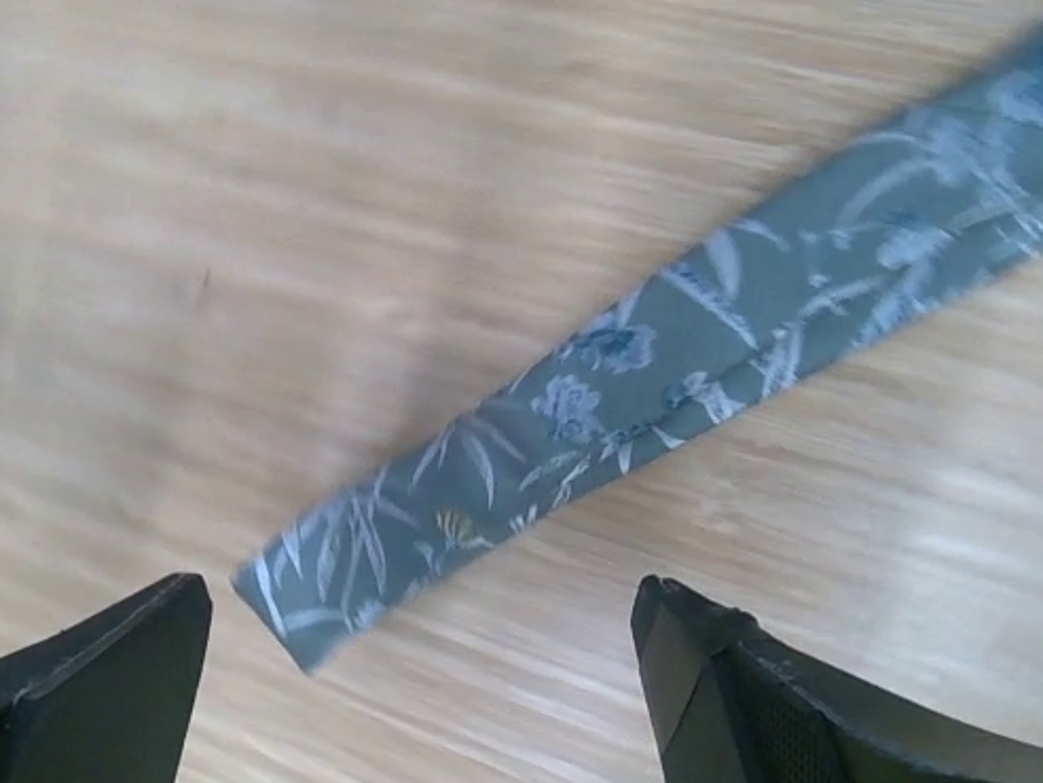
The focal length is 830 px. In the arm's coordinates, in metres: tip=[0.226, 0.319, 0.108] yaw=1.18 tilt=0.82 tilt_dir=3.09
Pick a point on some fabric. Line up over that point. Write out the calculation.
Fabric: pixel (982, 176)
Going straight down, the gripper lands at: (518, 535)
Offset right in the picture: about 0.103 m
Offset up in the picture: about 0.086 m
Picture right, in the arm's axes = (cos(yaw), sin(yaw)) = (cos(1.18), sin(1.18)) = (0.381, 0.925)
Picture up, in the arm's axes = (-sin(yaw), cos(yaw)) = (-0.925, 0.381)
Move = offset right * picture right + offset up * picture up = 0.103 * (0.381, 0.925) + 0.086 * (-0.925, 0.381) = (-0.040, 0.128) m
Goal = tip + move = (0.226, 0.319) + (-0.040, 0.128) = (0.186, 0.447) m
Distance to move = sqrt((-0.040)^2 + 0.128^2) = 0.134 m
Lined up before moving (within 0.02 m)? 0.134 >= 0.02, so no
